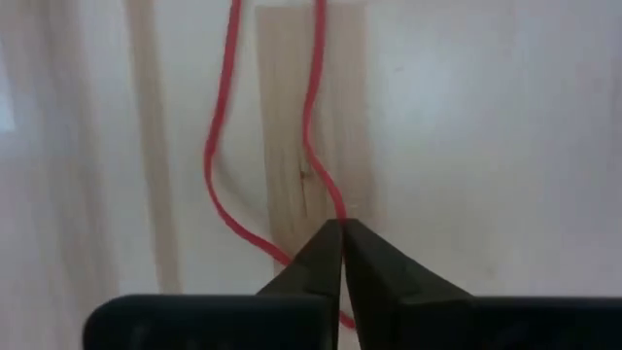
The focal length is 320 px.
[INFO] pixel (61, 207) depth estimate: 11.4 cm
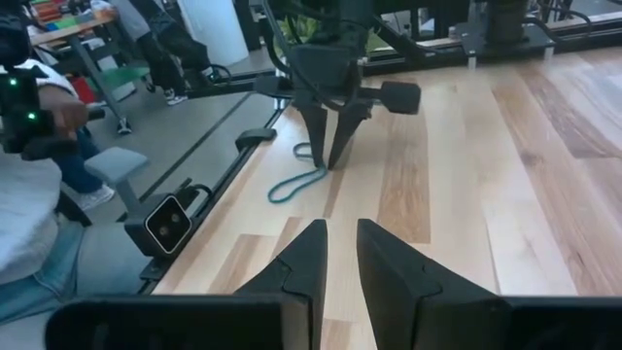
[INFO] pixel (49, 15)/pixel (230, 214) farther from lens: Pixel (49, 15)
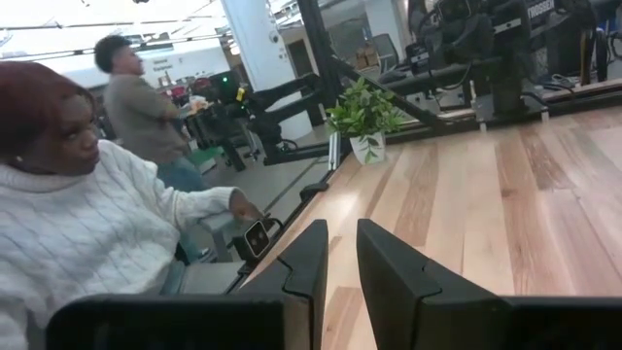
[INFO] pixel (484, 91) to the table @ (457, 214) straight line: 38.8 cm
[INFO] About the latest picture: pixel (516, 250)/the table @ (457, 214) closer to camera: Pixel (516, 250)
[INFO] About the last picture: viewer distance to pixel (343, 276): 38.1 cm
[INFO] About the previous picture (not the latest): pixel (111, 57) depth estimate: 327.8 cm
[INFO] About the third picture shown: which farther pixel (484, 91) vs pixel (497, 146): Pixel (484, 91)
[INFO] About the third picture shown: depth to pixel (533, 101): 62.9 cm
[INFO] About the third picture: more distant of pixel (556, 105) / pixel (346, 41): Pixel (346, 41)
